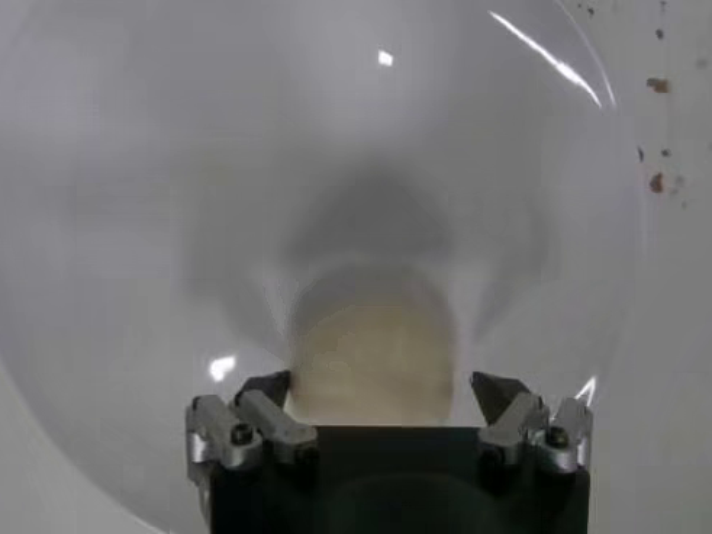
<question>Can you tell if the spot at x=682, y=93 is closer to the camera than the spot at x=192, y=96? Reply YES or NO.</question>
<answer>NO</answer>
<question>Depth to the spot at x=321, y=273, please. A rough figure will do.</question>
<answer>245 mm</answer>
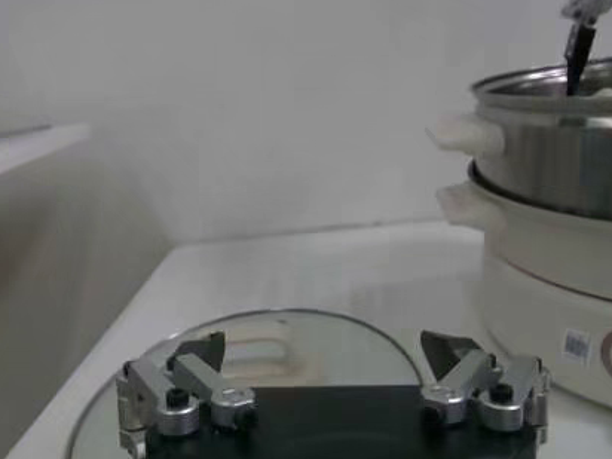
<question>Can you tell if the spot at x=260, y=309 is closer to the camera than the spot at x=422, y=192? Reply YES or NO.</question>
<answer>YES</answer>
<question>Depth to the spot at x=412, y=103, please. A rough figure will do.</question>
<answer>679 mm</answer>
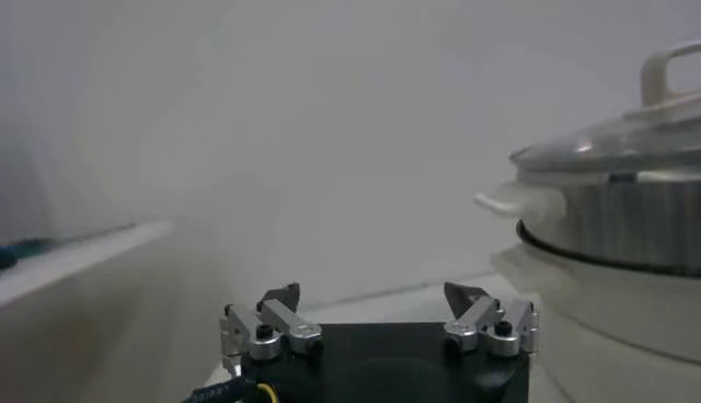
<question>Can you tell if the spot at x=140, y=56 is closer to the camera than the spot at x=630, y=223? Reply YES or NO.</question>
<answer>NO</answer>
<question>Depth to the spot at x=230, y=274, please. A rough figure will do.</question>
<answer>634 mm</answer>
